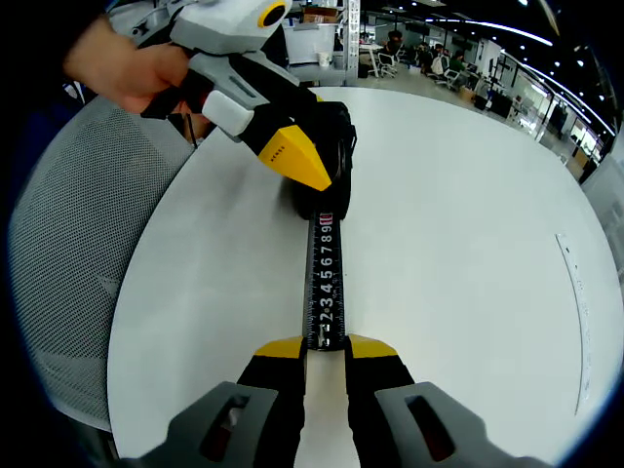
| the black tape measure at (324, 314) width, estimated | 0.9 in. |
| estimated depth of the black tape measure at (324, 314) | 4.7 in. |
